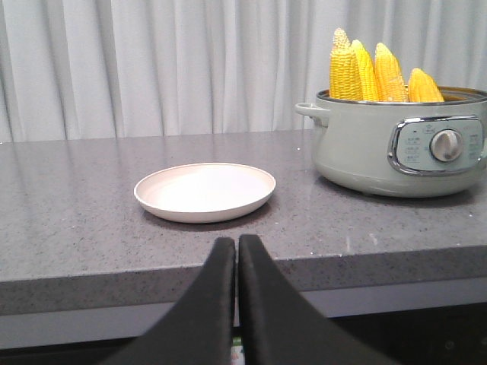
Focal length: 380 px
<question>Q: how far are the fingertips from the white plate?</question>
<answer>approx. 43.6 centimeters</answer>
